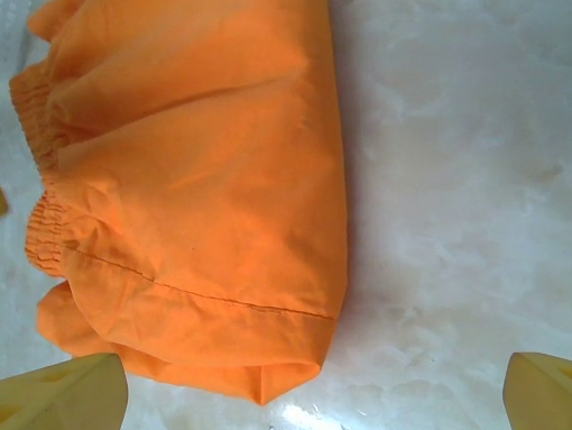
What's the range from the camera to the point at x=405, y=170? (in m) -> About 0.213 meters from the camera.
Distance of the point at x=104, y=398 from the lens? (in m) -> The camera is 0.088 meters from the point at x=104, y=398.
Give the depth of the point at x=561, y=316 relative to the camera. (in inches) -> I'd say 6.6 inches.
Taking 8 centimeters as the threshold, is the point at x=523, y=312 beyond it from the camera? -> yes
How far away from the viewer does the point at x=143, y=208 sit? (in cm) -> I'd say 24.9 centimeters.
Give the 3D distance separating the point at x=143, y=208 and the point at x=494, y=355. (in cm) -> Somewhere around 19.1 centimeters.
